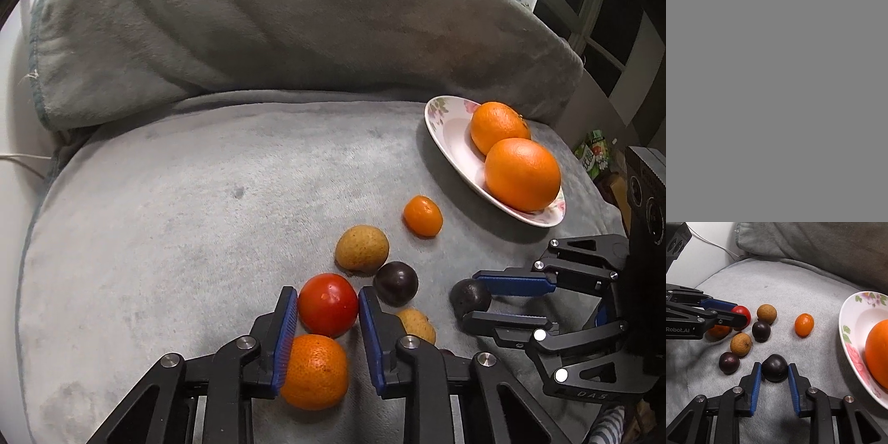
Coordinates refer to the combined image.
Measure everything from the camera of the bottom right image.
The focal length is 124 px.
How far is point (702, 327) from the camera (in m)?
0.093
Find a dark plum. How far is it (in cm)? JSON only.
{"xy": [775, 370], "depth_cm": 11.1}
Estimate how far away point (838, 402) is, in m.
0.066
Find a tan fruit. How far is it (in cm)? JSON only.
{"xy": [741, 344], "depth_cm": 13.4}
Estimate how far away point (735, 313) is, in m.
0.143
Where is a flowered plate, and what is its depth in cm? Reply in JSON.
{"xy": [853, 321], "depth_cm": 12.8}
